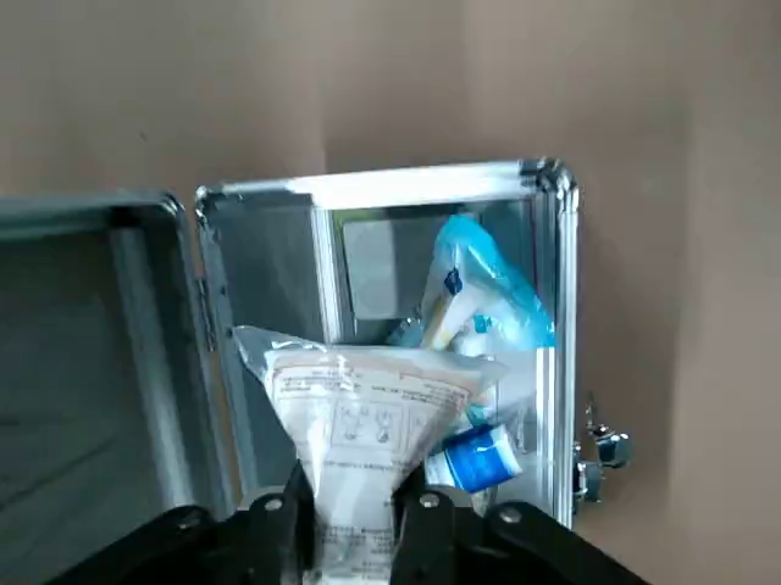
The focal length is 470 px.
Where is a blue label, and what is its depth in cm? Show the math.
Location: (476, 462)
Endpoints: (467, 439), (487, 487)
Size in pixels = √((487 − 467)² + (487 − 439)²) = 52 px
Actual size ≈ 3.1 cm
Depth = focal length × actual size / size in pixels = 470 × 3.1 / 52 = 28.0 cm
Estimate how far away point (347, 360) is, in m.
0.14
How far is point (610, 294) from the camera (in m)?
0.28
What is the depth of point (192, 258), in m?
0.21
